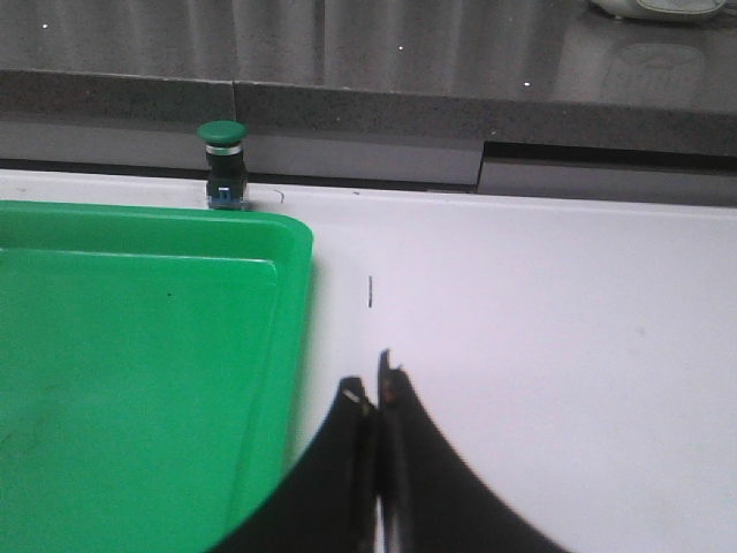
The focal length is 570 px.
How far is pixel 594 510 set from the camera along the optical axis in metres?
0.27

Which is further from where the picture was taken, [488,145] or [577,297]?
[488,145]

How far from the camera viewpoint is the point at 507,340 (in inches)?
14.52

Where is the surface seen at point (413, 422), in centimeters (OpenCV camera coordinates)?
(0.8, 2.6, 9.1)

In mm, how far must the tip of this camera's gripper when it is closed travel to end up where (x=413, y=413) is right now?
24

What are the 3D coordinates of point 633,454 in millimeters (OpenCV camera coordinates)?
(140, 100, 298)

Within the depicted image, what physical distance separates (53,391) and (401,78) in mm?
386

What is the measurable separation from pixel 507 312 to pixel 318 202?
0.21 m

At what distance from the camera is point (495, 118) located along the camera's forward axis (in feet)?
1.66

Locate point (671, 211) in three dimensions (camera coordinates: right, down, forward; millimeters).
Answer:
(291, -49, 542)

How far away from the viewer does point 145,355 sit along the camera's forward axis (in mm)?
335

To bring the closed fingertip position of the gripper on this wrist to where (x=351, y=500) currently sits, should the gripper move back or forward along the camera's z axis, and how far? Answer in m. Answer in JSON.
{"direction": "back", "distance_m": 0.045}

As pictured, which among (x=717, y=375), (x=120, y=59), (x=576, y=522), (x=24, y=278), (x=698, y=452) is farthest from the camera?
(x=120, y=59)

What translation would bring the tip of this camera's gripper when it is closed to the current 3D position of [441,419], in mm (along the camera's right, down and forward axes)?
(39, 54, 193)

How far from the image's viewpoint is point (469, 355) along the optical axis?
1.161 feet

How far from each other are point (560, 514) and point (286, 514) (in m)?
0.24

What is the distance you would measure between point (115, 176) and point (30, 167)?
8.3 cm

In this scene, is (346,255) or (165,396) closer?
(165,396)

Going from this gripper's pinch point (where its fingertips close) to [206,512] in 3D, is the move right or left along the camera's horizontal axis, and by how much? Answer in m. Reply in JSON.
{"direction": "left", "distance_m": 0.074}

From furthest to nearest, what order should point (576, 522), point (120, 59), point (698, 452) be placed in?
point (120, 59), point (698, 452), point (576, 522)

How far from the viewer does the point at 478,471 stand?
0.933ft

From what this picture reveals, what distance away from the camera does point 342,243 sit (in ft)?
1.50

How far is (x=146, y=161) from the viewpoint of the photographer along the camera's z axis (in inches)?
21.01

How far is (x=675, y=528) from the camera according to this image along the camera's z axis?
0.27 metres

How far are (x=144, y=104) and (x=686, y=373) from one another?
46.5 centimetres

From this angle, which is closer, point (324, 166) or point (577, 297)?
point (577, 297)

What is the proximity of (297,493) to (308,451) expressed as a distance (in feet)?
0.04
